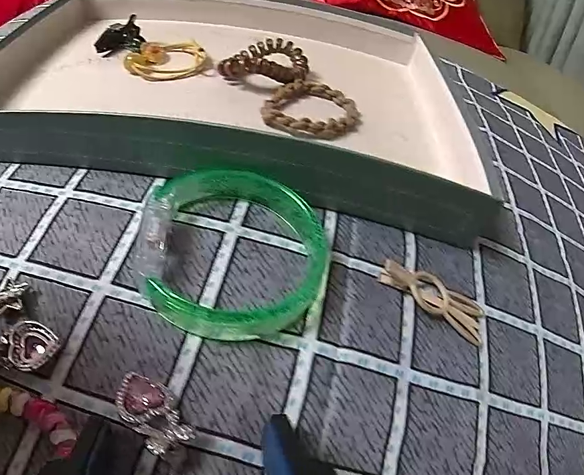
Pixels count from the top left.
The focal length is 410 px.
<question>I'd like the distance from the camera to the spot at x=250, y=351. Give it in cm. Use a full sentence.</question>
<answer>The camera is separated from the spot at x=250, y=351 by 13.8 centimetres.</answer>
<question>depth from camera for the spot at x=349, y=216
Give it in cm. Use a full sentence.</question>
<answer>The estimated depth of the spot at x=349, y=216 from the camera is 19.1 centimetres.</answer>
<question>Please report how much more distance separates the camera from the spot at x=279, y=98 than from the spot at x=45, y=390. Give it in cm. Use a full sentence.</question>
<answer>The additional distance from the camera to the spot at x=279, y=98, beyond the spot at x=45, y=390, is 11.9 centimetres.</answer>
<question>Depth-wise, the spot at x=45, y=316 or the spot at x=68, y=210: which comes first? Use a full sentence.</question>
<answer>In the comparison between the spot at x=45, y=316 and the spot at x=68, y=210, the closer to the camera is the spot at x=45, y=316.</answer>
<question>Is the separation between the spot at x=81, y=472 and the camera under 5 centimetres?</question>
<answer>No</answer>
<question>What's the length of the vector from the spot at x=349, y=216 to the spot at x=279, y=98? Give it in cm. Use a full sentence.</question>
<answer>Measured in 3D, the distance from the spot at x=349, y=216 to the spot at x=279, y=98 is 8.5 centimetres.</answer>
